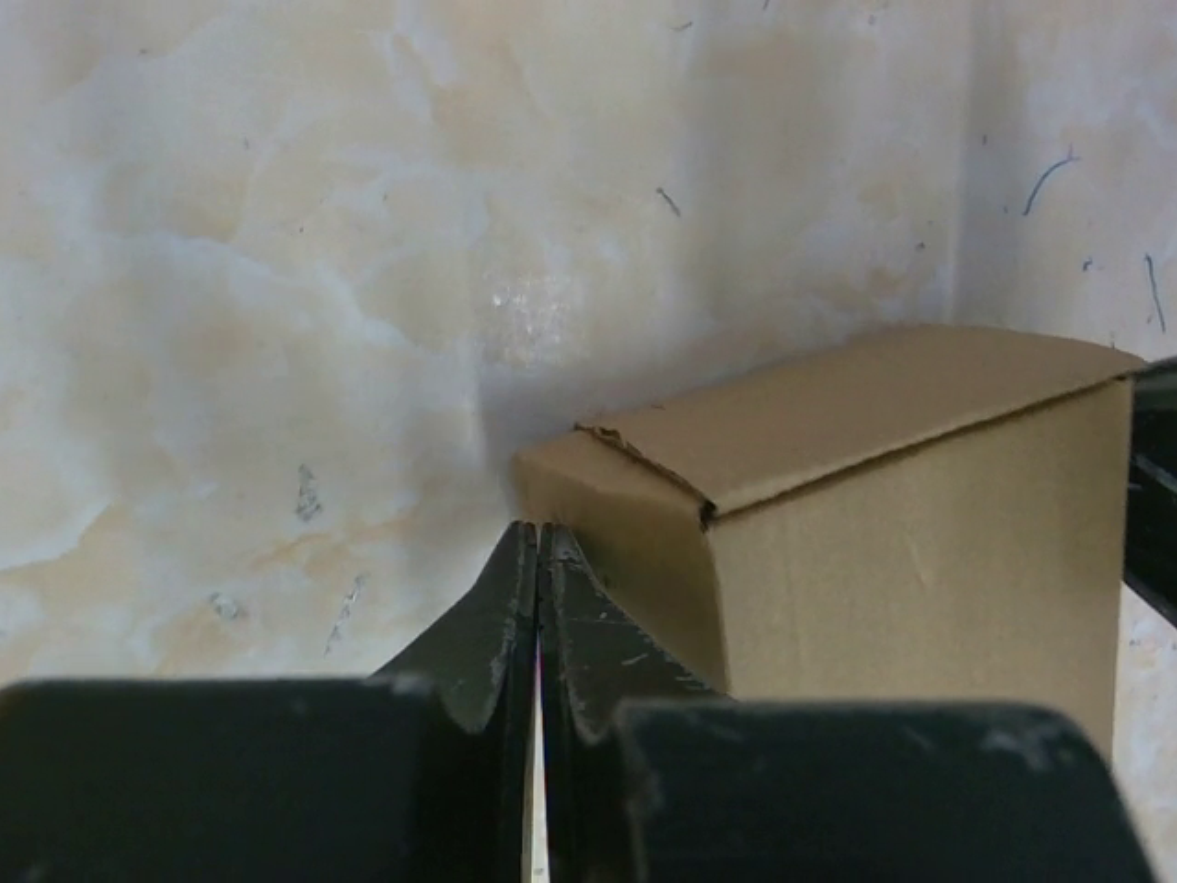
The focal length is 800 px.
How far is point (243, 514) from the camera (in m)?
0.14
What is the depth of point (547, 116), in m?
0.15
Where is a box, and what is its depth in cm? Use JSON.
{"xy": [843, 516], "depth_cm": 12.5}
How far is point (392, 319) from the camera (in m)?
0.15
